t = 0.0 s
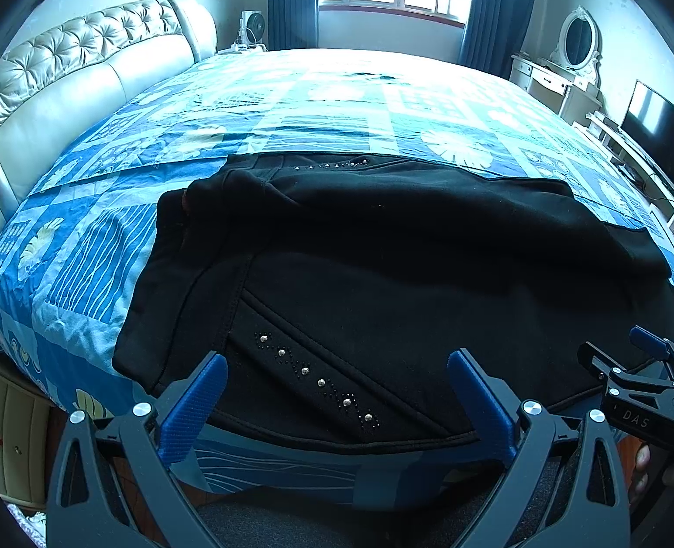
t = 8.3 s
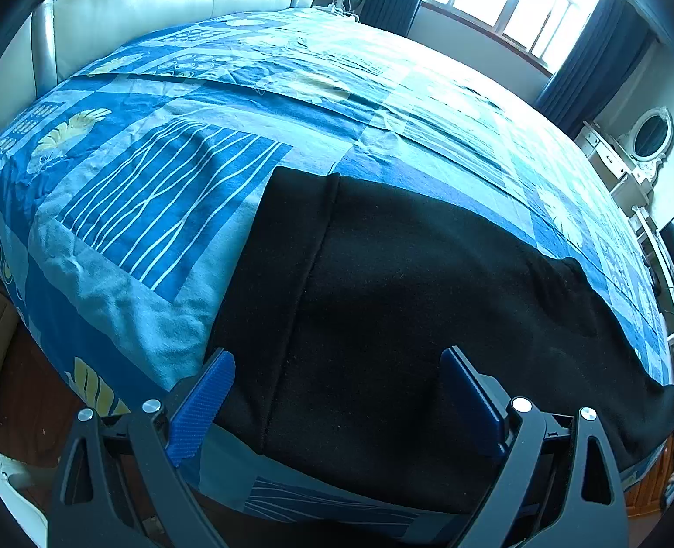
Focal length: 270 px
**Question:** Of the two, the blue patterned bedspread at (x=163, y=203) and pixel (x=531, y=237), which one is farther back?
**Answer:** Pixel (x=531, y=237)

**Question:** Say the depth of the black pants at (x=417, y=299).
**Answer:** About 14 cm

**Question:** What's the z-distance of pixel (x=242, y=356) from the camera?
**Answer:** About 11 cm

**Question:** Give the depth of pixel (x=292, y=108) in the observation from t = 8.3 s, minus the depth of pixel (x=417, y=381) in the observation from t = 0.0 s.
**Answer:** 11 cm

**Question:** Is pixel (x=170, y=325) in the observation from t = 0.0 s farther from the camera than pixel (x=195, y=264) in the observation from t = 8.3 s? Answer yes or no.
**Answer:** Yes

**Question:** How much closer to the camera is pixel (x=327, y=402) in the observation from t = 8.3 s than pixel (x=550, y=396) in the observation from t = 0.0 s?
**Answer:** 3 cm

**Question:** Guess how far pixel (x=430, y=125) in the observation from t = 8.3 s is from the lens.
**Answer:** About 31 cm

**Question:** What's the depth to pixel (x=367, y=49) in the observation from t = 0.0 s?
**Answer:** About 213 cm

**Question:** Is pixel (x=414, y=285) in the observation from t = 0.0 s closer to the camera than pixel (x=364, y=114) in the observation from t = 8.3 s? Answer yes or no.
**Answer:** Yes

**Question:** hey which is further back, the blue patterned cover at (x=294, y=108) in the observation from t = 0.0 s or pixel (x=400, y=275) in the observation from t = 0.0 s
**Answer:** The blue patterned cover at (x=294, y=108) in the observation from t = 0.0 s

